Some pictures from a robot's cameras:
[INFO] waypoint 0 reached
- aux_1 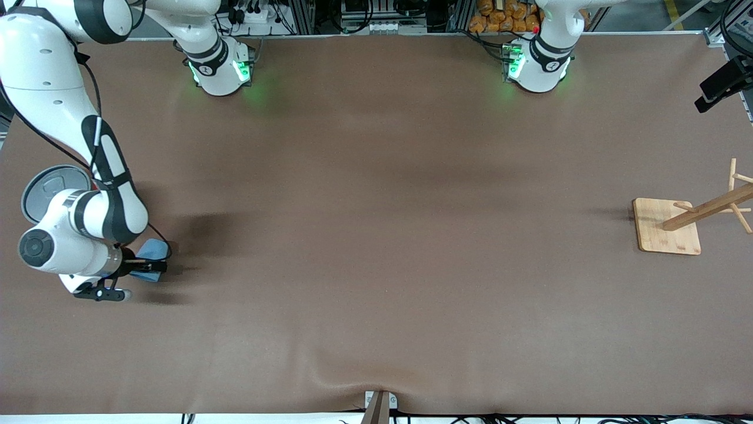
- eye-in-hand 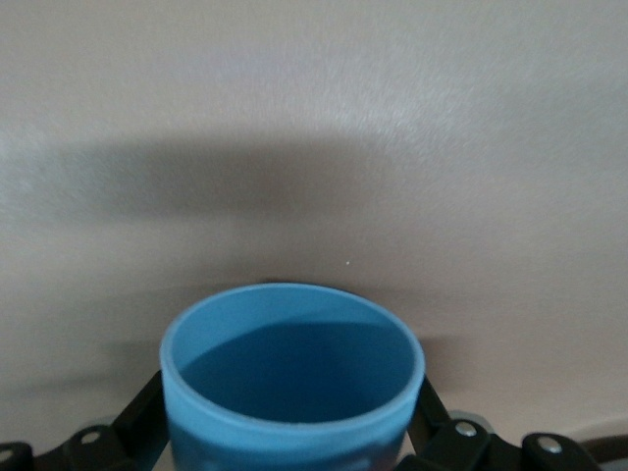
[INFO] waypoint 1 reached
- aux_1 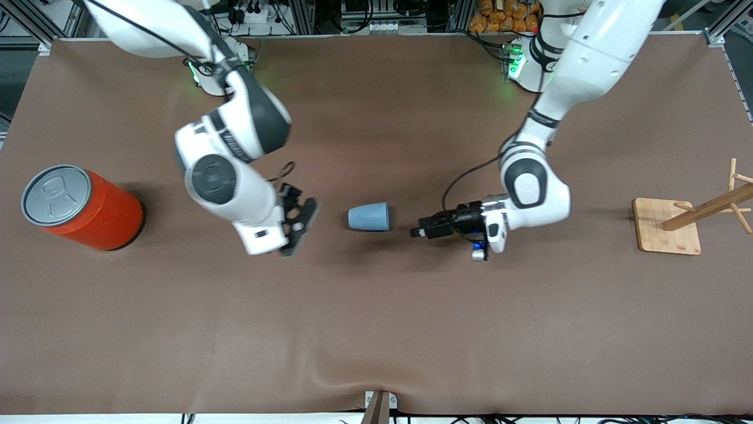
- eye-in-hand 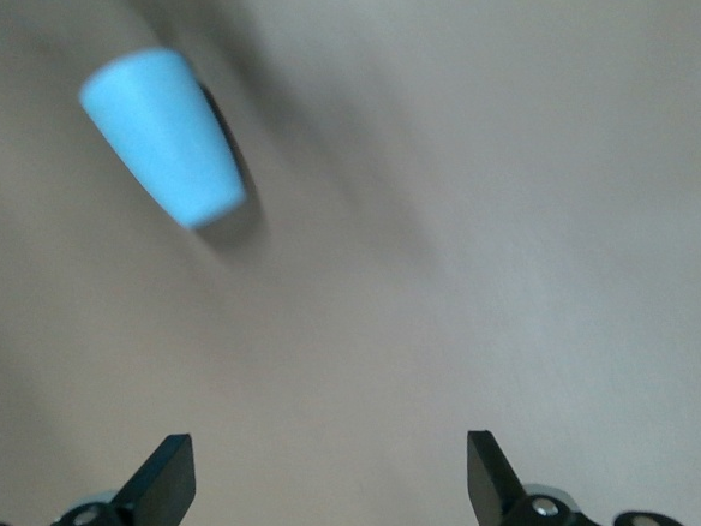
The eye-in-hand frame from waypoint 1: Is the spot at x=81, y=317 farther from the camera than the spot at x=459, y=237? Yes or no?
yes

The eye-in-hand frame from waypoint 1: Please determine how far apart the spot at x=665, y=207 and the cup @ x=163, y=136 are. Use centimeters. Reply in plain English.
They're about 34.8cm apart.

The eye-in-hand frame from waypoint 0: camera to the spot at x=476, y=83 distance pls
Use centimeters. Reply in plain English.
13.7cm.

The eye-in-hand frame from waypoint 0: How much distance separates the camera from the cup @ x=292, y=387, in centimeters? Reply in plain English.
That's 15.7cm.

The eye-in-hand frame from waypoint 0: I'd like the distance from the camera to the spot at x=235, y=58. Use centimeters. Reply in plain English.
About 13.4cm from the camera.

